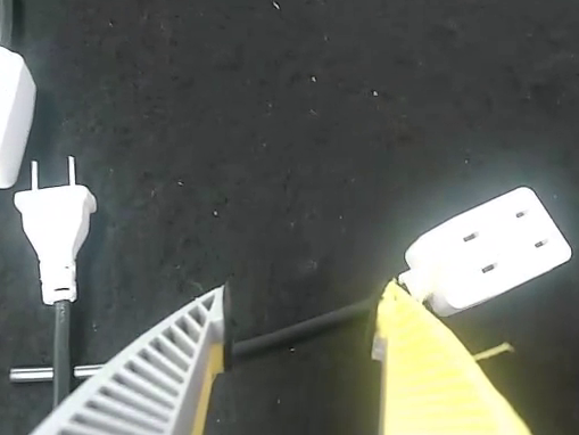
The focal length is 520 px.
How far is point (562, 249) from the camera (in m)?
0.18
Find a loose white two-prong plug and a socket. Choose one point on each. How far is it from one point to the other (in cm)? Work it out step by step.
Loose white two-prong plug: pixel (54, 220), depth ~ 17.6 cm
Socket: pixel (491, 249), depth ~ 17.7 cm
Gap across the image ~ 14.9 cm
Depth gap = 17.7 - 17.6 = 0.1 cm
Straight-line distance = sqrt(gap across the image**2 + depth gap**2) = sqrt(14.9**2 + 0.1**2) = 14.9 cm
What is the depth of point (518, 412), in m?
0.17
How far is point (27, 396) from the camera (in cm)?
16.4
